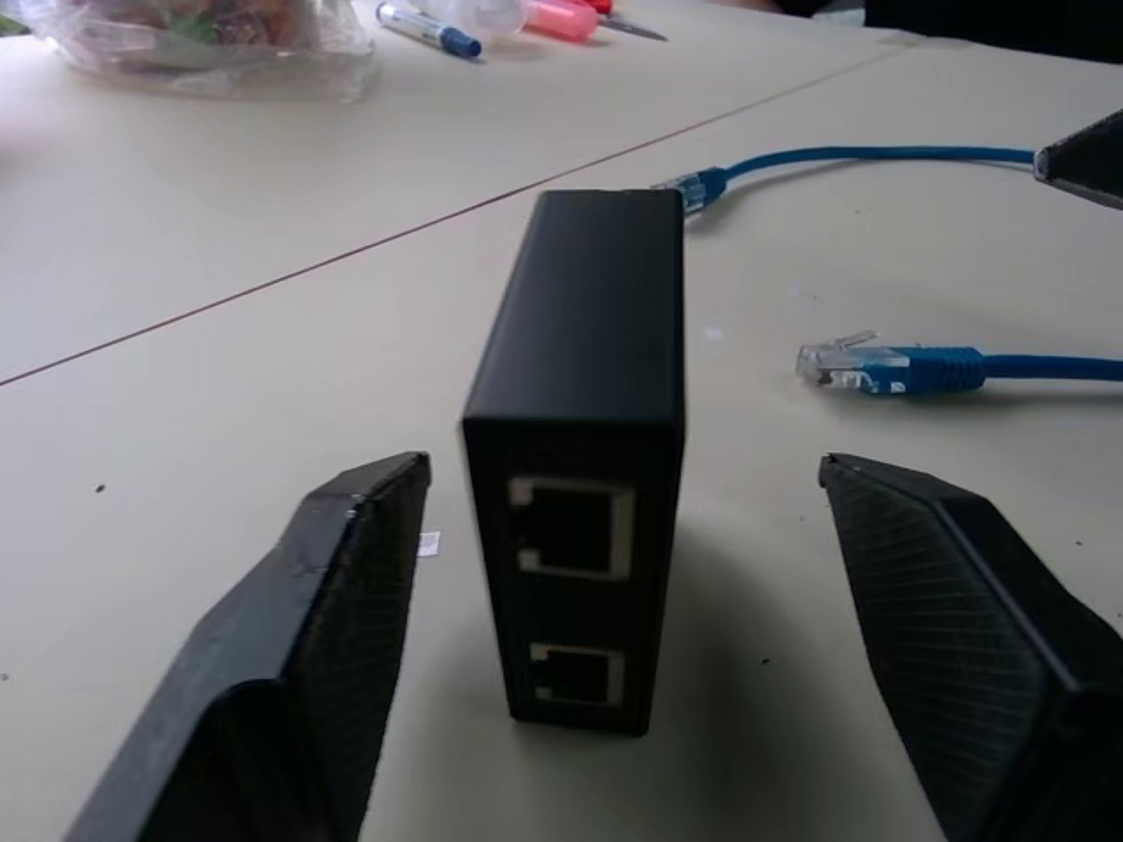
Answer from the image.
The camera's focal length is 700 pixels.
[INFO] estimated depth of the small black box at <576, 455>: 6.9 centimeters
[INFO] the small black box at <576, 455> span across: 2.1 centimeters
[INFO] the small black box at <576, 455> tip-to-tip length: 7.7 centimeters
